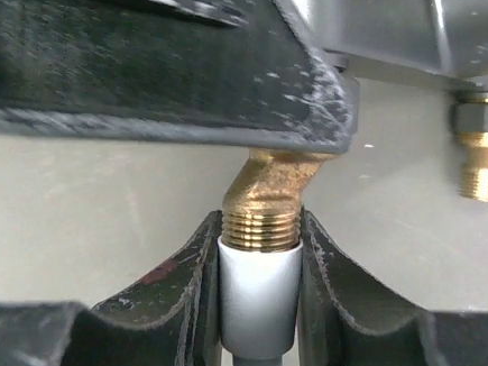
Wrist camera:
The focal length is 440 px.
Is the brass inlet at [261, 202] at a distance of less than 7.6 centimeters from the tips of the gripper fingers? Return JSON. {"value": true}
